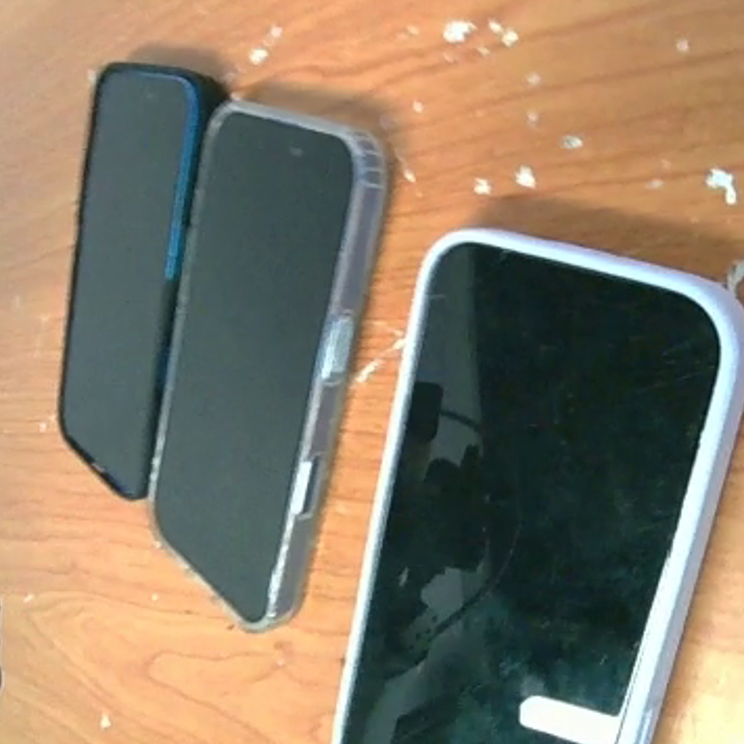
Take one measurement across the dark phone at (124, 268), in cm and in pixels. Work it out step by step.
Real size ~ 15.1 cm
Edge pixels: (88, 460), (163, 68)
Size in pixels = sqrt((163 - 88)**2 + (460 - 68)**2) = 399 px
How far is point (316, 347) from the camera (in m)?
0.221
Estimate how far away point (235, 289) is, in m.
0.247
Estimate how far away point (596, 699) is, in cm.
16.0
